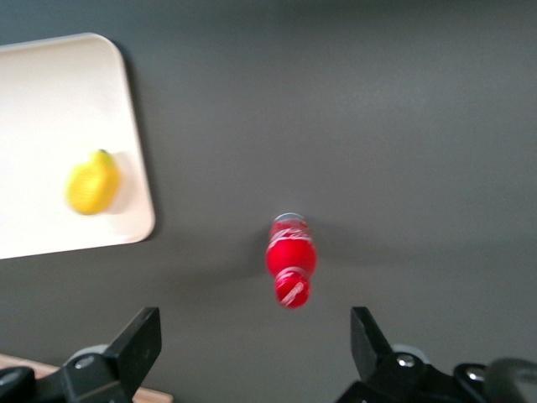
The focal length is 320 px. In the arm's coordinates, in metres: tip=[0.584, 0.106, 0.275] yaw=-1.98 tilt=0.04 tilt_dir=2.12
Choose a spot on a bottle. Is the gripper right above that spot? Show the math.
Bottle: at (291, 255)
Where the gripper would land: (270, 209)
Gap right in the image ≈ 0.022 m
Gap up in the image ≈ -0.016 m
Image right, in the arm's axes = (cos(yaw), sin(yaw)) = (cos(-1.98), sin(-1.98)) = (-0.398, -0.917)
Image up, in the arm's axes = (-sin(yaw), cos(yaw)) = (0.917, -0.398)
Move = gap right × image right + gap up × image up = 0.022 × (-0.398, -0.917) + (-0.016) × (0.917, -0.398) = (-0.023, -0.014) m
New position = tip + move = (0.584, 0.106) + (-0.023, -0.014) = (0.561, 0.092) m
Length of the move = √((-0.023)² + (-0.014)²) = 0.027 m
Lined up (within 0.02 m)? 0.027 ≥ 0.02, so no
